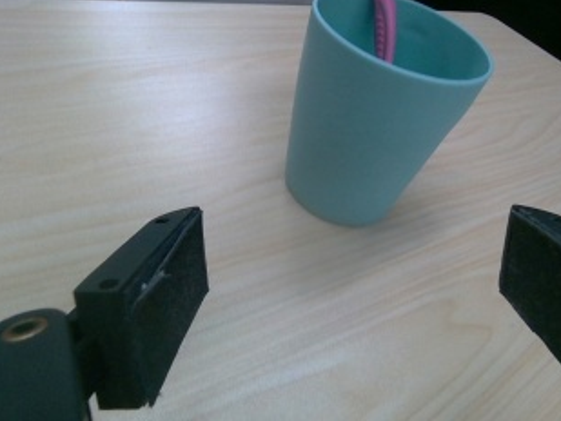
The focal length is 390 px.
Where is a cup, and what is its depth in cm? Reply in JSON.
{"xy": [378, 113], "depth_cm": 16.1}
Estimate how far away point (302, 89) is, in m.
0.184
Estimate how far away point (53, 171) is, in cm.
19.7
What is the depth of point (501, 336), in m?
0.202
